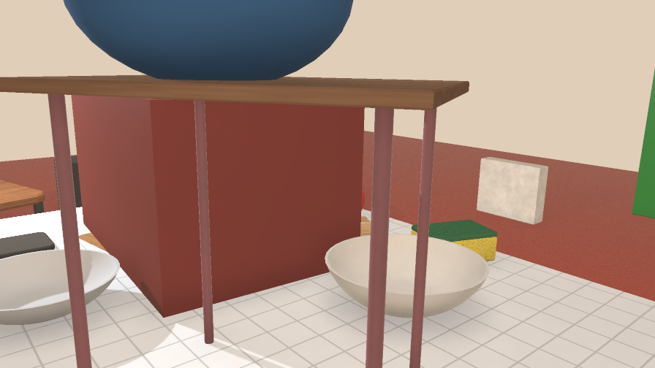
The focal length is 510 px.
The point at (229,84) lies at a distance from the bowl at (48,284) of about 18 inches.
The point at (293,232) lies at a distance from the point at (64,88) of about 14 inches.
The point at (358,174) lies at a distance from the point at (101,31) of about 16 inches.
